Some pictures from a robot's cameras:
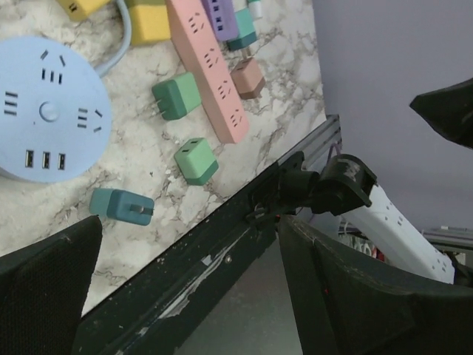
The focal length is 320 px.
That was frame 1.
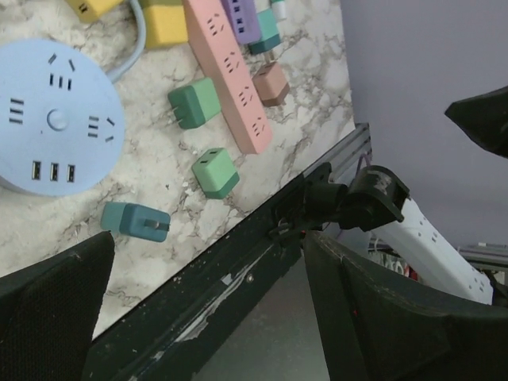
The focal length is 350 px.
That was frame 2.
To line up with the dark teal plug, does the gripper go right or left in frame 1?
left

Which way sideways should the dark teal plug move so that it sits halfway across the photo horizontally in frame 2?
right

